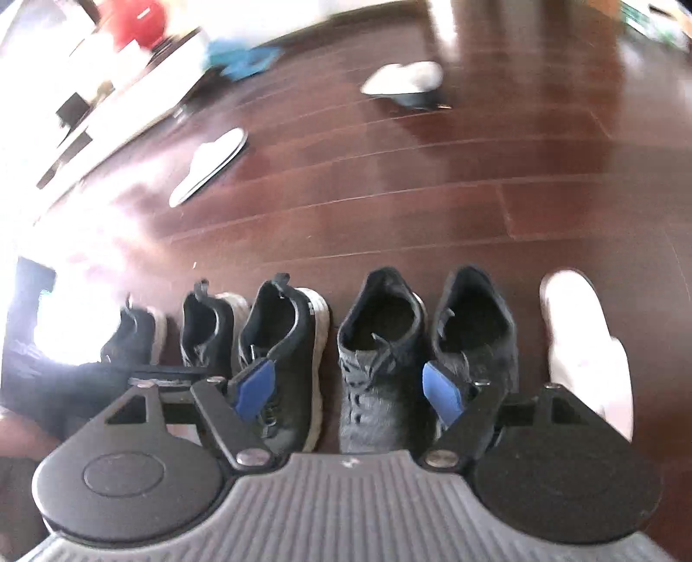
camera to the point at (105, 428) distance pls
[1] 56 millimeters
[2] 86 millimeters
[1]
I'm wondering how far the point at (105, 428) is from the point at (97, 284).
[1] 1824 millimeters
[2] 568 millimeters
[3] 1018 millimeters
[3]
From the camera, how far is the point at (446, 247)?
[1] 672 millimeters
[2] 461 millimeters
[2]
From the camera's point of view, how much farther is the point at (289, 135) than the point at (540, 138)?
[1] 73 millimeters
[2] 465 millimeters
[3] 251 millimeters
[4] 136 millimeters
[3]
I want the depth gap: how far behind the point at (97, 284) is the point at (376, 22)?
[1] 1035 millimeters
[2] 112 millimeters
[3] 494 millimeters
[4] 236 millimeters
[4]
